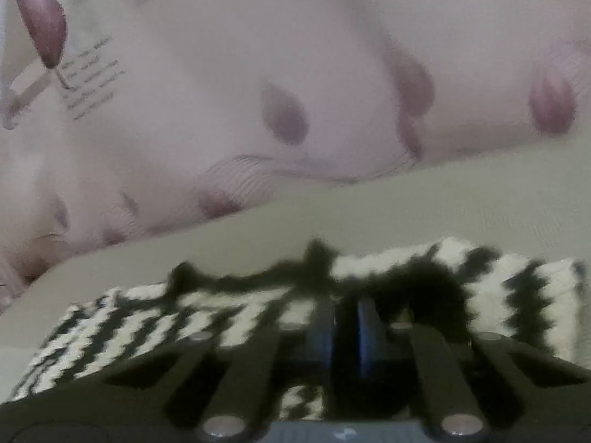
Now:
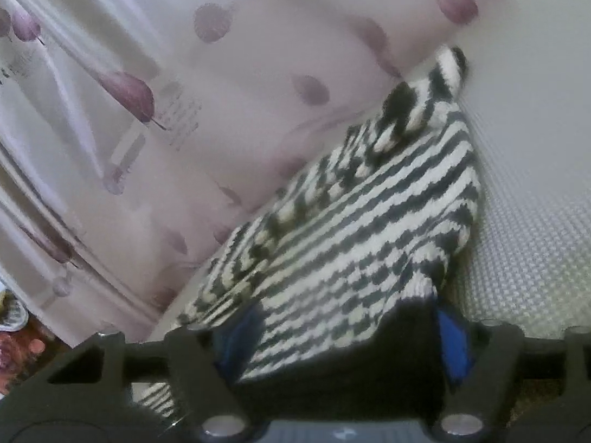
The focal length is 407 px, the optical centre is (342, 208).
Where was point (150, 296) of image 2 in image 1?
[18, 258]
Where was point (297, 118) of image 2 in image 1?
[248, 144]
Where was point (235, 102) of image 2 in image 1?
[171, 84]
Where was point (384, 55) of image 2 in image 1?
[414, 119]
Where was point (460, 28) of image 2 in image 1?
[539, 139]
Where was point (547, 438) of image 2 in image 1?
on the gripper
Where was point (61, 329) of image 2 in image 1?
out of view
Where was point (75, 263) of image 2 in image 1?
out of view
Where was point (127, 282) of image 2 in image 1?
out of view
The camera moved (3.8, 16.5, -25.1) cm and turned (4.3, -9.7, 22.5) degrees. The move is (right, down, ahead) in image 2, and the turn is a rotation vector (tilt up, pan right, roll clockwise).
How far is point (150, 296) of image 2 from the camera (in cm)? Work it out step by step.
In image 1: (18, 258)
Lens distortion: too large to triangulate
Depth ≈ 101.0 cm
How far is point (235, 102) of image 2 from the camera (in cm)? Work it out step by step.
In image 1: (171, 84)
Lens distortion: too large to triangulate
Depth ≈ 75.4 cm
